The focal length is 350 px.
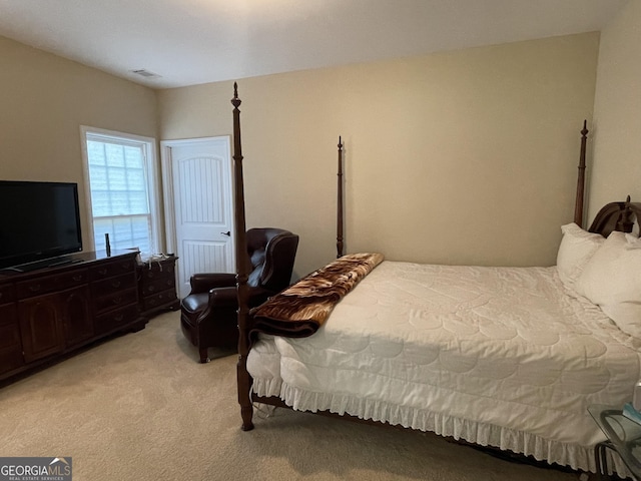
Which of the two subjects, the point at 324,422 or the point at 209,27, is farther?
the point at 209,27

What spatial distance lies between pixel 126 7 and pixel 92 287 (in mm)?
2244

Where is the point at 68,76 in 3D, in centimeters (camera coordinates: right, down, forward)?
(-240, -156, 329)

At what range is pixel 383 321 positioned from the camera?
1.83 m

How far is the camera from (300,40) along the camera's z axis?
295 centimetres

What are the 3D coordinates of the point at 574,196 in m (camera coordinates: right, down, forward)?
(2.20, -0.38, 3.00)

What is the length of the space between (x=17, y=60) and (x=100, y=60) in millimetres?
641

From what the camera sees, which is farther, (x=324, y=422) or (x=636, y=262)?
(x=324, y=422)

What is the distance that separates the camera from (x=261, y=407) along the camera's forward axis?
7.46ft

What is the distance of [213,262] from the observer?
14.4 feet

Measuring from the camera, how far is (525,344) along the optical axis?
157cm

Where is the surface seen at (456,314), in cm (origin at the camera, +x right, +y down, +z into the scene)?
(75, 41, 192)

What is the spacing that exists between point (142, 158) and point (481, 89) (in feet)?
12.5

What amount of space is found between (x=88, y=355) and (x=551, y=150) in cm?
442

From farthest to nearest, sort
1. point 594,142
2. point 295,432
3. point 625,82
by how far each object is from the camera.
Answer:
point 594,142, point 625,82, point 295,432

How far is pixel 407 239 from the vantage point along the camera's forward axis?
3516 mm

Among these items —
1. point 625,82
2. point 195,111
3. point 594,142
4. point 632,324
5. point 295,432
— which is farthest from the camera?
point 195,111

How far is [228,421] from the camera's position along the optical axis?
2.15 meters

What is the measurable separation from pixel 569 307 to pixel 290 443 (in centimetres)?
176

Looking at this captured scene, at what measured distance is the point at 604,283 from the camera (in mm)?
1818

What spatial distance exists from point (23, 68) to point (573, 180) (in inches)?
189

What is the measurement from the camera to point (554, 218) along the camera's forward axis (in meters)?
3.07

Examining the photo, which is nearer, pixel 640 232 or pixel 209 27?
pixel 640 232
